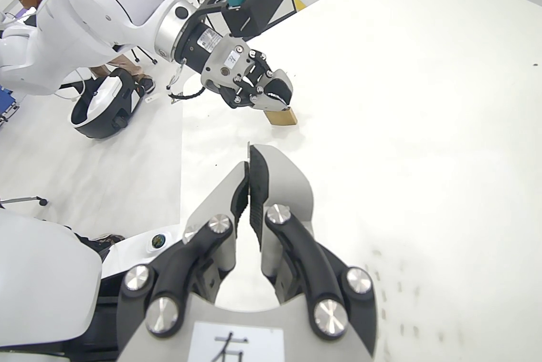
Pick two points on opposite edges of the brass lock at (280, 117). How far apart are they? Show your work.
Physical span: about 4.1 cm
Endpoints: (268, 119), (295, 116)
Apparent span = sqrt((295 - 268)^2 + (119 - 116)^2) = 27 px
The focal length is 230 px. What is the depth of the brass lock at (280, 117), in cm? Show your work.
Depth = focal length * physical span / apparent span = 230 * 4.1 / 27 = 34.9 cm
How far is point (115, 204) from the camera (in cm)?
144.9
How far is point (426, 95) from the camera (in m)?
0.274
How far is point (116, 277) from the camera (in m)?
0.718
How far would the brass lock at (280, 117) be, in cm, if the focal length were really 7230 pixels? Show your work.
Depth = focal length * physical span / apparent span = 7230 * 4.1 / 27 = 1097.9 cm
